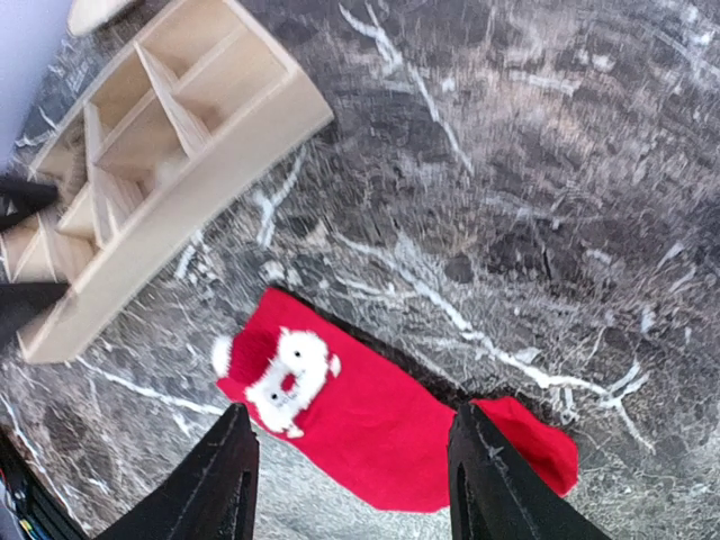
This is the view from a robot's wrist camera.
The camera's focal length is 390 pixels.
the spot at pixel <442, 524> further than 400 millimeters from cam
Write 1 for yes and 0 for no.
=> 0
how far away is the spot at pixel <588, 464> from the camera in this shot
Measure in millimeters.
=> 168 millimeters
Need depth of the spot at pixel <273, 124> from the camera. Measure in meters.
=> 0.212 meters
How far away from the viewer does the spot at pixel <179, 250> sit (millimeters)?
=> 259 millimeters
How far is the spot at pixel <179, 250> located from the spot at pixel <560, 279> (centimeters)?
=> 24.8 centimeters
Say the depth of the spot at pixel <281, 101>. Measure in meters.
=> 0.199 meters
